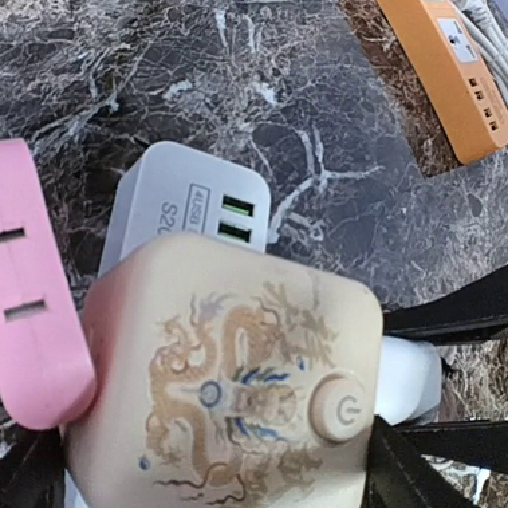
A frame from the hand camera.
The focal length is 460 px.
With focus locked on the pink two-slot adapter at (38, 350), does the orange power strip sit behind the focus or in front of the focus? behind the focus
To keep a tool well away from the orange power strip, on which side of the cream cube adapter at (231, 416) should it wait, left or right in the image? left
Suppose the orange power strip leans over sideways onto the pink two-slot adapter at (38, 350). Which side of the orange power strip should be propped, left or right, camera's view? left
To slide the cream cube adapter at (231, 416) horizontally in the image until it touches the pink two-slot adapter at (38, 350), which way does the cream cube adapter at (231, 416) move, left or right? left
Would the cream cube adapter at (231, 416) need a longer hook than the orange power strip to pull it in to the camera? no
